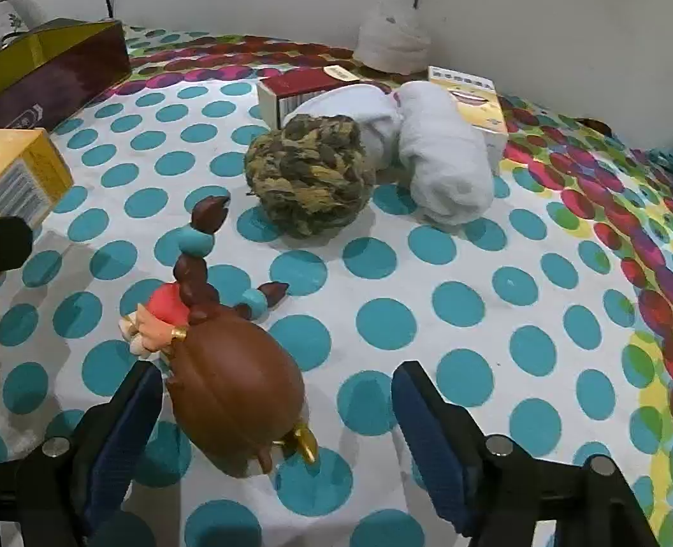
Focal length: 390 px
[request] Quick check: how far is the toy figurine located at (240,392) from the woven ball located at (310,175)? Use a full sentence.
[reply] From the toy figurine located at (240,392) to the woven ball located at (310,175) it is 3.4 inches.
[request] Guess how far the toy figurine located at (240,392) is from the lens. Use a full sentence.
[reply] The toy figurine located at (240,392) sits 3.6 inches from the camera.
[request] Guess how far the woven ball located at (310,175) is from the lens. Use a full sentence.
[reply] The camera sees the woven ball located at (310,175) at a depth of 5.8 inches.
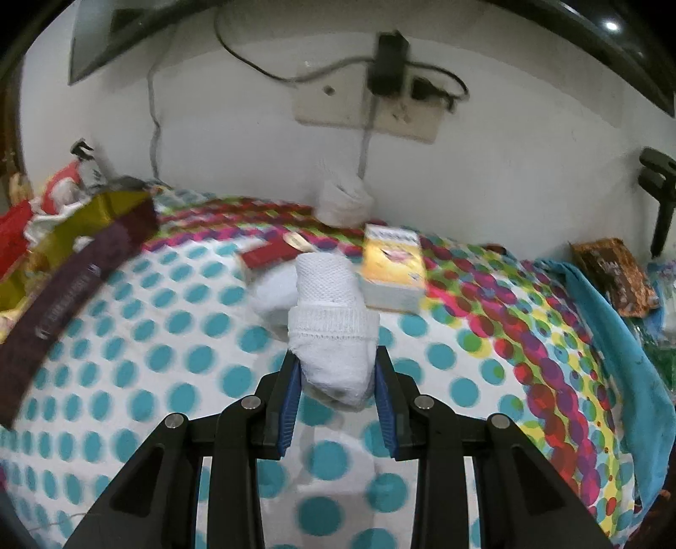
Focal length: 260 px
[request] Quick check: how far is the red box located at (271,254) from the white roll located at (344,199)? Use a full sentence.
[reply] From the red box located at (271,254) to the white roll located at (344,199) it is 4.5 inches.
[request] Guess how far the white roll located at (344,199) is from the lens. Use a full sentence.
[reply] The white roll located at (344,199) sits 10.8 inches from the camera.
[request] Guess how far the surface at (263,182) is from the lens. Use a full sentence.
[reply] The camera sees the surface at (263,182) at a depth of 13.6 inches.
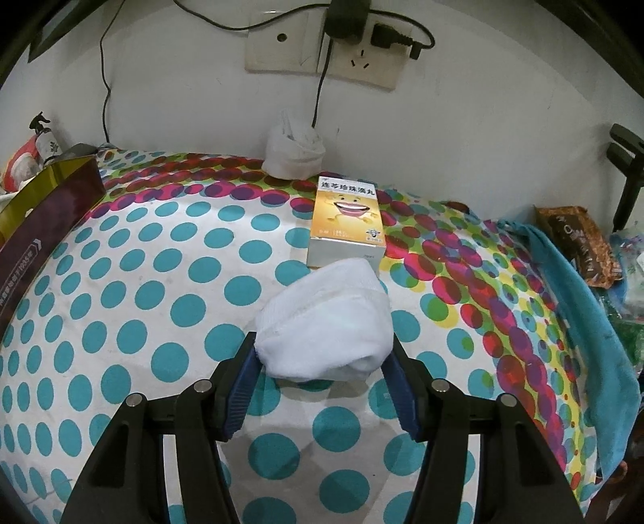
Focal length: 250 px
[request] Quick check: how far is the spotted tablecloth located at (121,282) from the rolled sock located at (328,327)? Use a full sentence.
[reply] From the spotted tablecloth located at (121,282) to the rolled sock located at (328,327) it is 6.3 inches.
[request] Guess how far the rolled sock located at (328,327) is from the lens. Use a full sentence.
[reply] The rolled sock located at (328,327) sits 3.6 inches from the camera.
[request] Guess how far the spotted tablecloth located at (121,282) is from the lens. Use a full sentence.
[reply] The camera sees the spotted tablecloth located at (121,282) at a depth of 5.5 inches.
